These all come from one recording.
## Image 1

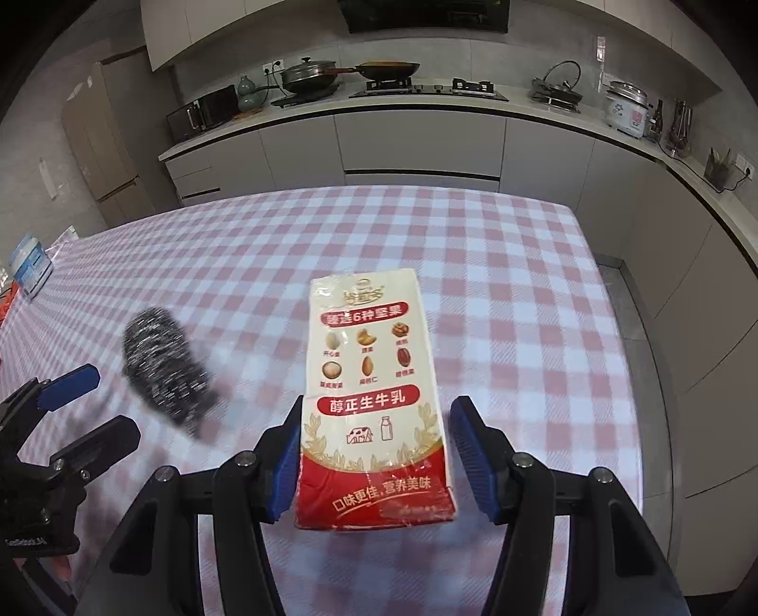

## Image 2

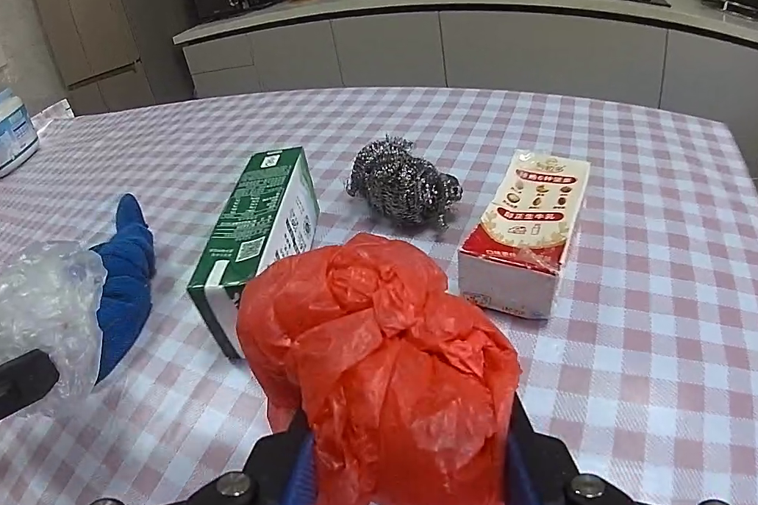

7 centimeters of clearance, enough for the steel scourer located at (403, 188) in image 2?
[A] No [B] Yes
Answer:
[B] Yes
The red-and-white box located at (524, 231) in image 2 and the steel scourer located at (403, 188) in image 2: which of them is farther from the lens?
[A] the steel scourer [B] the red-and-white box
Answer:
[A] the steel scourer
